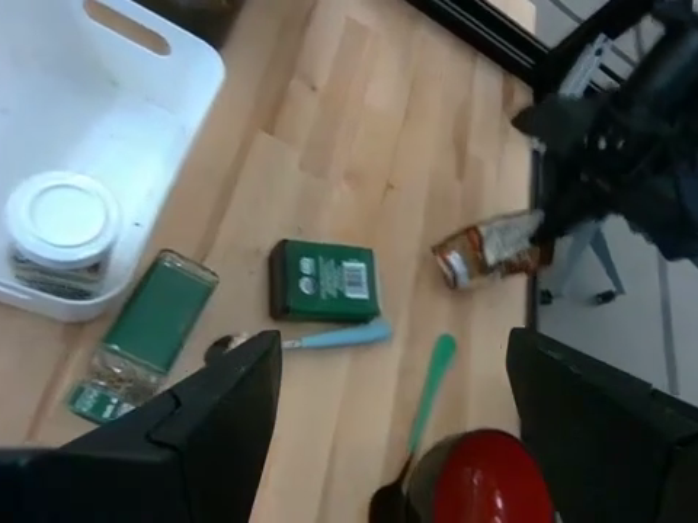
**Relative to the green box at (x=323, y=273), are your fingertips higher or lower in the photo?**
lower

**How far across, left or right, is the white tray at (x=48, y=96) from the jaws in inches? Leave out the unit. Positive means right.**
-9.0

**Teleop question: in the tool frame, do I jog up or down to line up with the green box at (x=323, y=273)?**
down

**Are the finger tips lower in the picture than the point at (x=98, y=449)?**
no

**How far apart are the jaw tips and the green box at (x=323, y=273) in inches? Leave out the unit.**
10.0

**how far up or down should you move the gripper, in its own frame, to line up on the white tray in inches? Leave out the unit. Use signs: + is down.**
-2.2

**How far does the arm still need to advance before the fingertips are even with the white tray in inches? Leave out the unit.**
10.0

